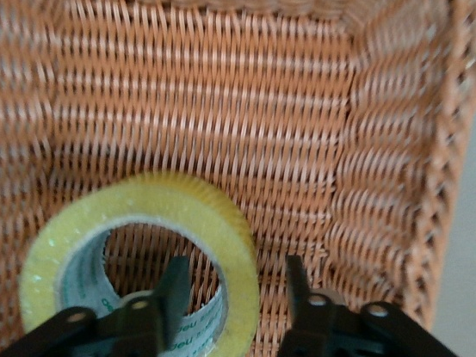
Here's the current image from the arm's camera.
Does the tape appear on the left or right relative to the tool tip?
left

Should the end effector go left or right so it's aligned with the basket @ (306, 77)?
right

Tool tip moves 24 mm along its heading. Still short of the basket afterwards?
yes

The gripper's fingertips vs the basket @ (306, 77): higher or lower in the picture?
lower

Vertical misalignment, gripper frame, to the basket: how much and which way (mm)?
up 99

